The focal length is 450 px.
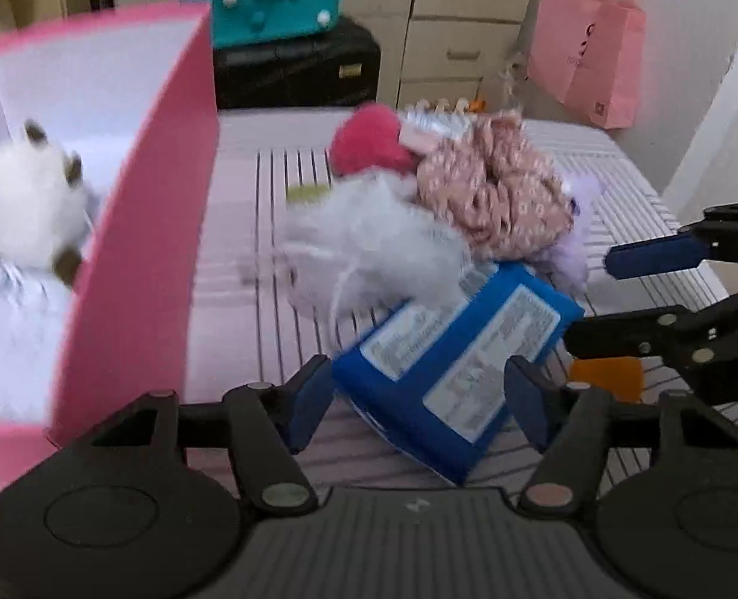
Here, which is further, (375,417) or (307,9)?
(307,9)

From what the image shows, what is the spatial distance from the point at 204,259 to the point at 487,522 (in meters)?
0.232

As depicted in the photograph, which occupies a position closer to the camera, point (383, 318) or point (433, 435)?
point (433, 435)

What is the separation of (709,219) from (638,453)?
0.132 meters

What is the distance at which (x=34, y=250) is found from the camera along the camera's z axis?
20.2cm

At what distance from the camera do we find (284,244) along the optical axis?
0.677ft

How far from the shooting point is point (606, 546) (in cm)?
4.6

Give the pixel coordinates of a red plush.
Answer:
[370, 144]

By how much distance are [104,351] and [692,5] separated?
930 millimetres

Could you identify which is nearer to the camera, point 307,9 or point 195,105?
point 195,105

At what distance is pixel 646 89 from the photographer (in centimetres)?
69.4

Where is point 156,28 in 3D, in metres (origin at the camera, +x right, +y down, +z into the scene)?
(-0.152, -0.180, 0.244)

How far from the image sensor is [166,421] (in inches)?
3.31

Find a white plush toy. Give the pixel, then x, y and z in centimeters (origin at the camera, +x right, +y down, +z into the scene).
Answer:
[31, 206], at (-18.8, -4.5, 19.3)

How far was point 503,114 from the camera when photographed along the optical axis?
0.250 metres

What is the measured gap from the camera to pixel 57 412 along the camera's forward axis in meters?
0.083

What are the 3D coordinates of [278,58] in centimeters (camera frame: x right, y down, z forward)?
(-17.7, -43.8, 73.6)

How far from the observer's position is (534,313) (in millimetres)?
227

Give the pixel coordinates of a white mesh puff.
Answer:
[366,244]

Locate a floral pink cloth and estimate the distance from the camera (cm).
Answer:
(487,195), 22.9 cm

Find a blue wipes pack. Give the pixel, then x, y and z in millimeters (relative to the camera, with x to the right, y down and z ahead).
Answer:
(458, 351), at (42, 25, 211)

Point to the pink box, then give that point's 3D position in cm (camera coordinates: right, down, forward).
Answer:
[126,273], at (-8.2, -0.7, 13.6)

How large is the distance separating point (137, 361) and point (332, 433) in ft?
0.302
